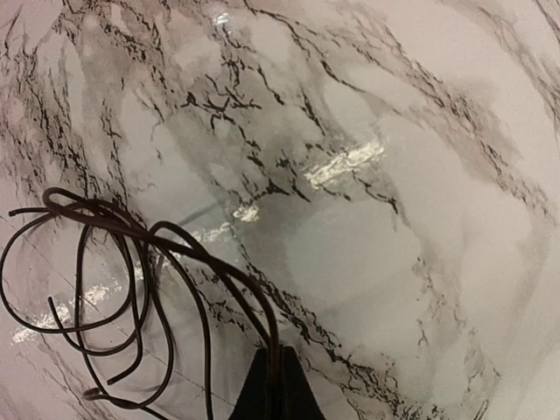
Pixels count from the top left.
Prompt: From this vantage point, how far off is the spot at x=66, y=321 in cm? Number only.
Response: 9.9

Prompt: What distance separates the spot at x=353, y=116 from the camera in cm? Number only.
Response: 9.4

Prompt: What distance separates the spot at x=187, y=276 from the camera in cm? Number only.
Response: 9.7

